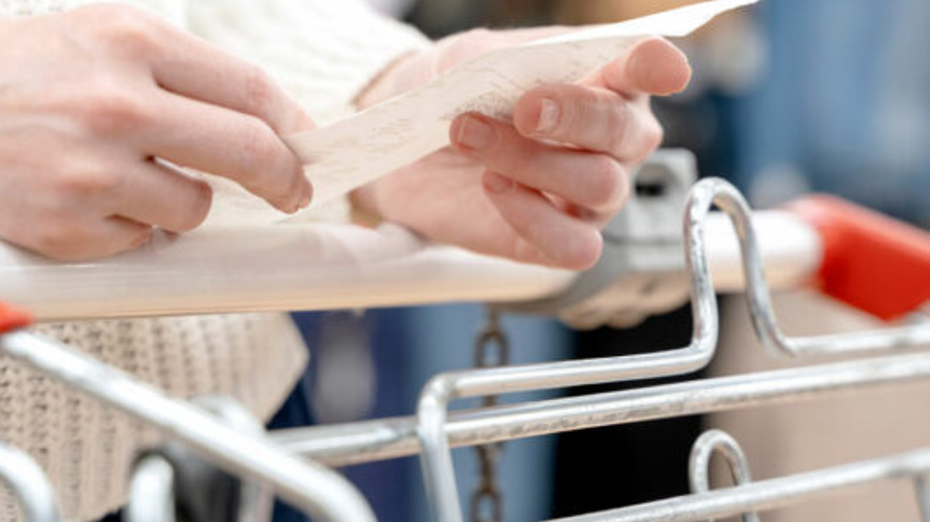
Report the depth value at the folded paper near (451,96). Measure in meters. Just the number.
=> 0.526
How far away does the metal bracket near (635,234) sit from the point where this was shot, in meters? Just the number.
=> 0.687
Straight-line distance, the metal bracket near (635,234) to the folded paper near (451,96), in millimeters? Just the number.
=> 182
